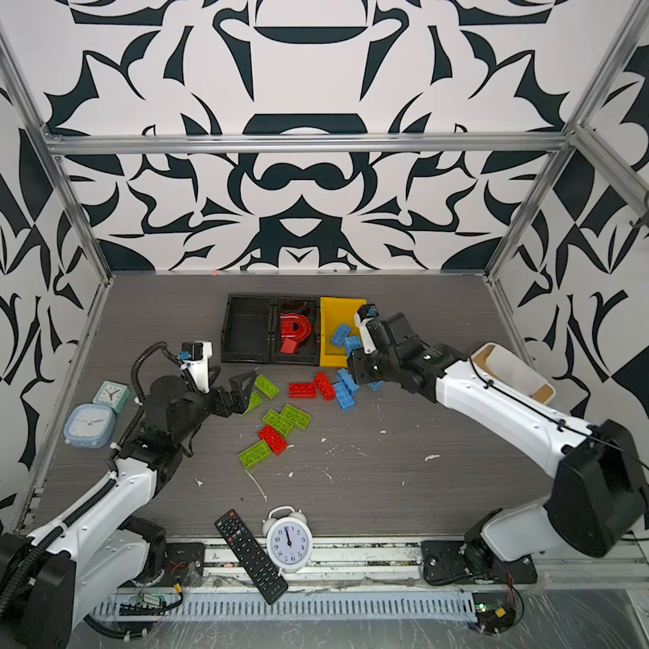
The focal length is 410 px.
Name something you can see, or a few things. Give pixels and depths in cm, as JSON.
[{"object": "red lego flat", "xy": [297, 390], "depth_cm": 97.7}, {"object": "red lego", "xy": [278, 444], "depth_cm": 89.8}, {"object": "small green alarm clock", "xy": [106, 394], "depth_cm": 95.3}, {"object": "black remote control", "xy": [245, 547], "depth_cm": 75.9}, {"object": "white cable duct", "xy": [111, 607], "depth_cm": 71.5}, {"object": "white twin-bell alarm clock", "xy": [286, 530], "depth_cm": 76.8}]
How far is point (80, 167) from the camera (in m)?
1.017
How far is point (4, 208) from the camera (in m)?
0.827
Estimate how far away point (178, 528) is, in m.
0.803
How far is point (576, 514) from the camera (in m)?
0.447
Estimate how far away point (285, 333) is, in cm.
108.3
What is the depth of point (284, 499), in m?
0.837
